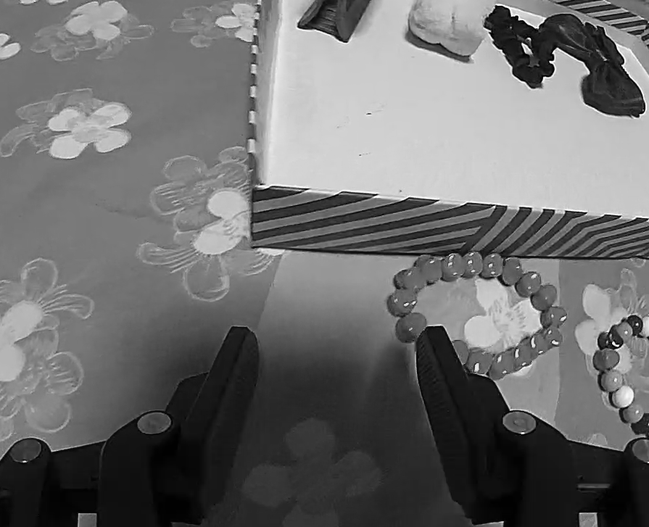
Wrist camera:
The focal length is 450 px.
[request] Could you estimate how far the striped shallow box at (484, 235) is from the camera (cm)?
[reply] approximately 15.1 centimetres
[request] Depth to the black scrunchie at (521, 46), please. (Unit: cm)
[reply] approximately 23.4 centimetres
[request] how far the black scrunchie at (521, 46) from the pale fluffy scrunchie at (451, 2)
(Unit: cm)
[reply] approximately 6.2 centimetres
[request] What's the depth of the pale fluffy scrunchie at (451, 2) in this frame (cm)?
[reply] approximately 20.4 centimetres
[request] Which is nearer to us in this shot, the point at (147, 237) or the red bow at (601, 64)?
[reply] the point at (147, 237)
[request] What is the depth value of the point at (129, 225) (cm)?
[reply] approximately 15.5 centimetres
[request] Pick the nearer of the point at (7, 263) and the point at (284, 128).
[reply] the point at (7, 263)
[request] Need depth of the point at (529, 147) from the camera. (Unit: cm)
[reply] approximately 20.7 centimetres
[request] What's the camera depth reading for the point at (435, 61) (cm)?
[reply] approximately 22.6 centimetres
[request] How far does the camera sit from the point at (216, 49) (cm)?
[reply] approximately 20.6 centimetres
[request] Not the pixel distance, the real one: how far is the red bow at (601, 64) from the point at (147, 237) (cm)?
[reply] approximately 29.9 centimetres
